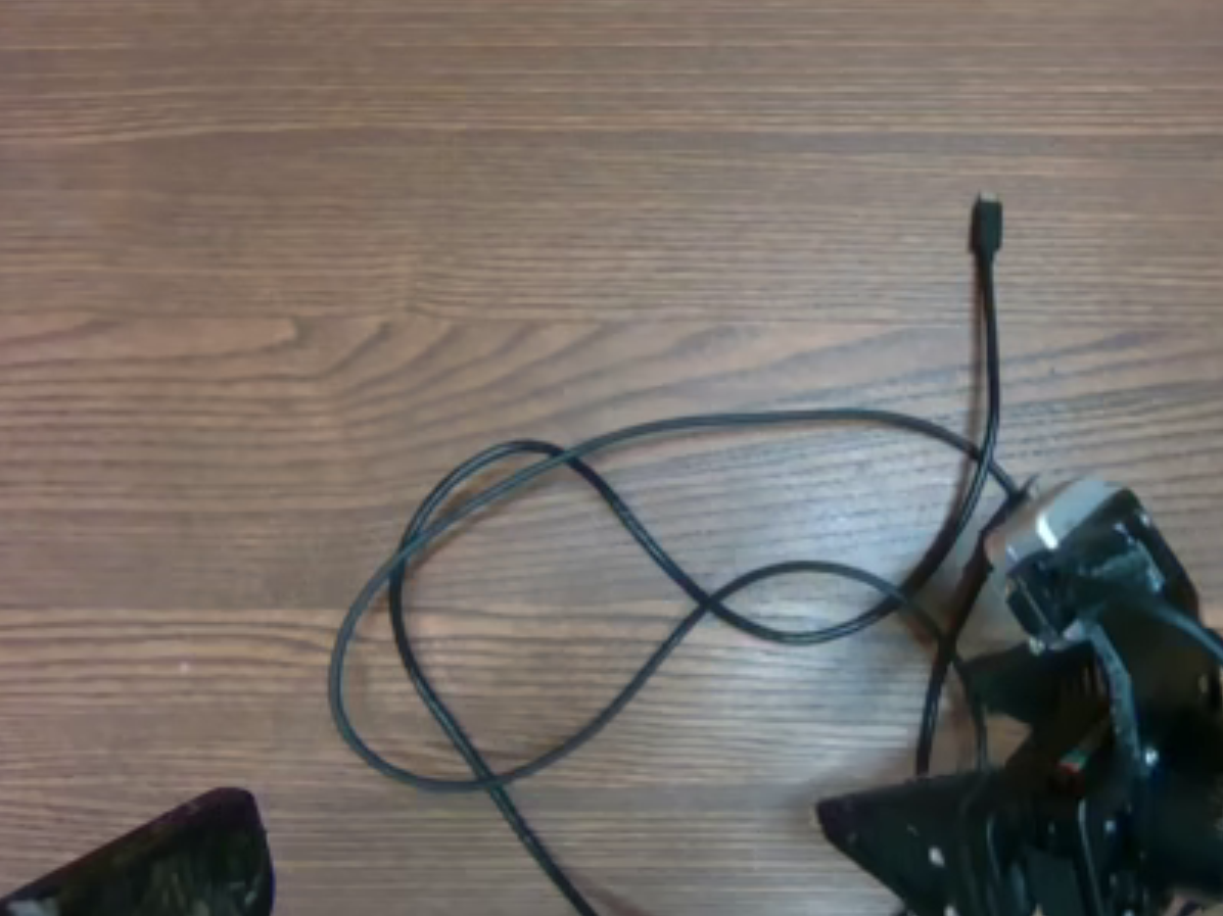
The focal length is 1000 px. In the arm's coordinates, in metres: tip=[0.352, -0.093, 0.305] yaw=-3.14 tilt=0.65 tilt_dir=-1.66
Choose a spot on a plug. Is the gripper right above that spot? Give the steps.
Plug: pixel (991, 225)
Where the gripper would land: (702, 727)
Error right in the picture: about 0.122 m
Error up in the picture: about 0.219 m
Picture right, in the arm's axes = (cos(yaw), sin(yaw)) = (cos(-3.14), sin(-3.14)) = (-1.000, -0.002)
Picture up, in the arm's axes = (-sin(yaw), cos(yaw)) = (0.002, -1.000)
Move = error right * picture right + error up * picture up = 0.122 * (-1.000, -0.002) + 0.219 * (0.002, -1.000) = (-0.122, -0.219) m
Target = tip + move = (0.352, -0.093) + (-0.122, -0.219) = (0.230, -0.312) m
Distance to move = sqrt((-0.122)^2 + (-0.219)^2) = 0.251 m
Lined up (within 0.02 m)? 0.251 >= 0.02, so no
